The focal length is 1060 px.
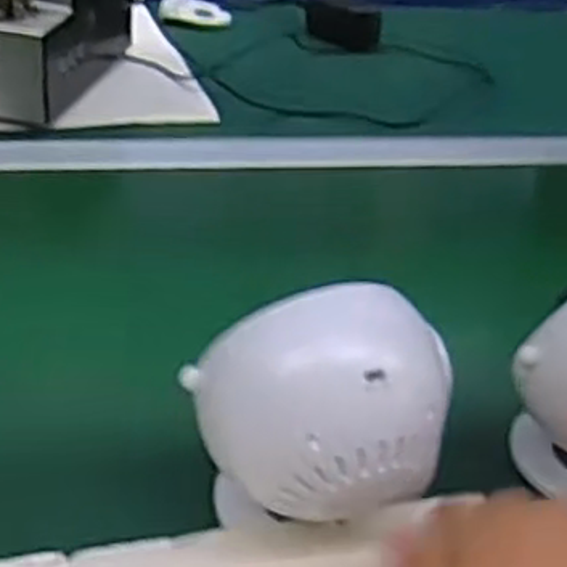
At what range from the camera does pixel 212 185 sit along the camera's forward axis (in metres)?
1.34

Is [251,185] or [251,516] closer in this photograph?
[251,516]

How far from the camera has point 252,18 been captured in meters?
1.08

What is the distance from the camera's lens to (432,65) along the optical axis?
102.7 cm

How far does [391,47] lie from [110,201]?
0.44m

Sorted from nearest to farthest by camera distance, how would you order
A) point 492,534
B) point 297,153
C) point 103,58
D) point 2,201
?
point 492,534
point 297,153
point 103,58
point 2,201

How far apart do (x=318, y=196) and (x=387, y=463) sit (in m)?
0.94

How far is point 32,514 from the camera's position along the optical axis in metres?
1.38

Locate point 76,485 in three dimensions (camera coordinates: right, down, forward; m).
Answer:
(-0.262, 0.255, 1.382)

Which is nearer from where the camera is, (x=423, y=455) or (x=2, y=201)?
(x=423, y=455)

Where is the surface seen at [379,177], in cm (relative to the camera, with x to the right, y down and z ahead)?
(12.5, -13.7, 136.6)

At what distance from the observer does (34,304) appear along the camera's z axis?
134.5cm

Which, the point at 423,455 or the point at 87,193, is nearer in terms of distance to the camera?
the point at 423,455

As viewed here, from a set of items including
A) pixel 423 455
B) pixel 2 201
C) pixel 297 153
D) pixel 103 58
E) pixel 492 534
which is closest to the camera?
pixel 492 534

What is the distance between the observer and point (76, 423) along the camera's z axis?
54.19 inches

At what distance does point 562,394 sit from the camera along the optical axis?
1.632 feet

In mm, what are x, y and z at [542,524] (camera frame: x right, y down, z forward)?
(98, 91, 410)

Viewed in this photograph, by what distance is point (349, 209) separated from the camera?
137.1cm

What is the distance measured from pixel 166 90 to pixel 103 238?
457 millimetres

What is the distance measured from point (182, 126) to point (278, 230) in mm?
514

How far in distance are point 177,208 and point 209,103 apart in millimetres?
470

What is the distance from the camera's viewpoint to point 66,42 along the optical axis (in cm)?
83.0

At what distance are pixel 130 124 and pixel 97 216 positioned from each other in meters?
0.49
